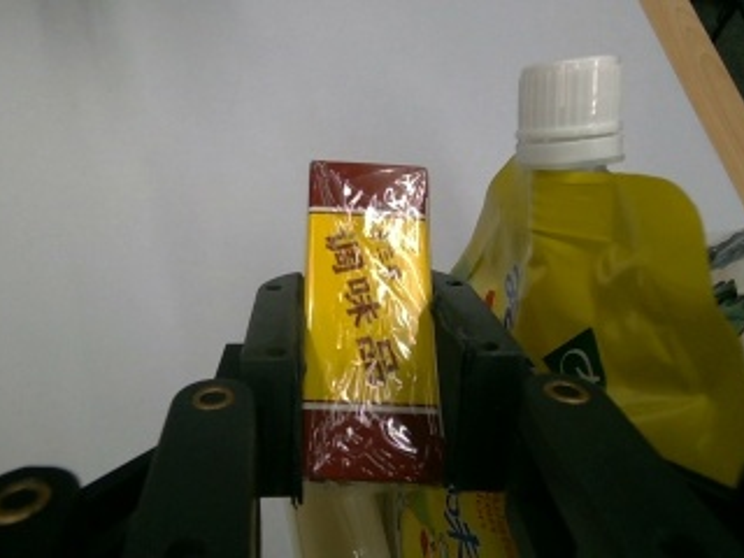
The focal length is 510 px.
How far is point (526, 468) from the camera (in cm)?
7.2
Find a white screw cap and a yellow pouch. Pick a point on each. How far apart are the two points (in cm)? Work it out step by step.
White screw cap: at (570, 138), depth: about 10.1 cm
Yellow pouch: at (584, 261), depth: about 10.4 cm
Difference in the image plane: about 2.5 cm
Depth difference = 10.4 - 10.1 = 0.3 cm
Distance = sqrt(difference in the image plane^2 + depth difference^2) = sqrt(2.5^2 + 0.3^2) = 2.5 cm
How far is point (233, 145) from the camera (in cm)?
30.6
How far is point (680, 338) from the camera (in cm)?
8.5
